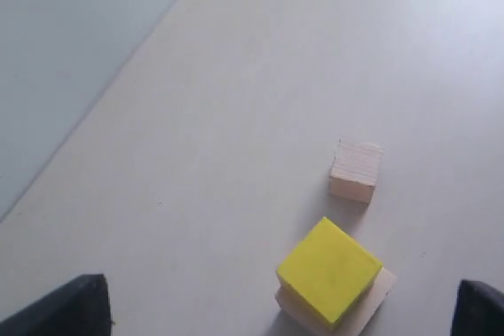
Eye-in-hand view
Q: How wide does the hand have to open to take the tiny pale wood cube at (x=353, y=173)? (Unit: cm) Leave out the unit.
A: 4.9
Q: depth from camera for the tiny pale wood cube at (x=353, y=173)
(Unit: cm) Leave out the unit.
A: 46.5
